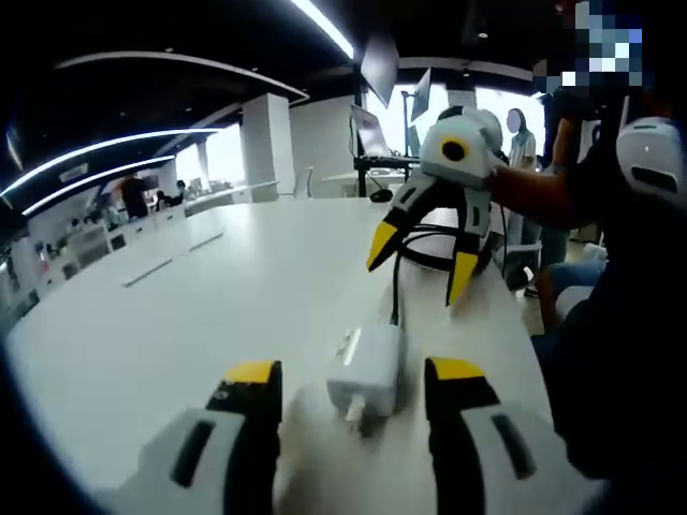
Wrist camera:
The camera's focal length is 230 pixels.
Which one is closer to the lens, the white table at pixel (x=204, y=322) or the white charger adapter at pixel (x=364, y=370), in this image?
Of the white table at pixel (x=204, y=322) and the white charger adapter at pixel (x=364, y=370), the shallower in depth is the white charger adapter.
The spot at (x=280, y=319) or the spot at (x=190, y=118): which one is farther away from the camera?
Of the two, the spot at (x=280, y=319) and the spot at (x=190, y=118), the farther is the spot at (x=190, y=118).
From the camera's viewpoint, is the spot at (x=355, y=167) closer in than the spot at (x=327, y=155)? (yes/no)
Yes
